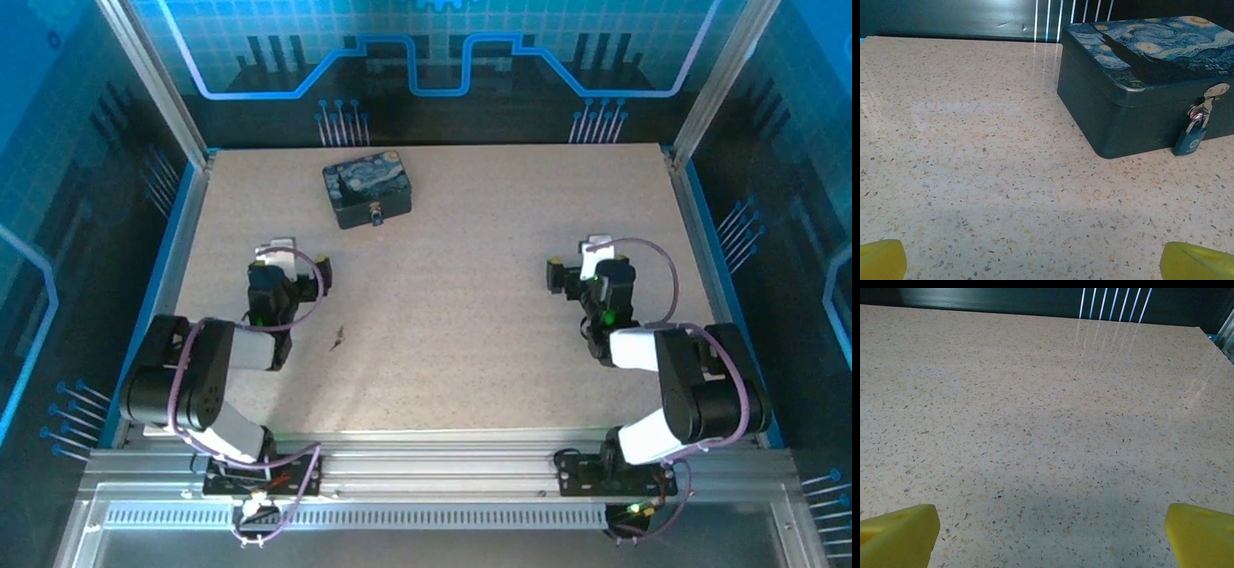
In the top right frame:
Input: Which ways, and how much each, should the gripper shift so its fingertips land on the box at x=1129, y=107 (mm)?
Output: Looks like 72 millimeters to the right, 20 millimeters up and 125 millimeters forward.
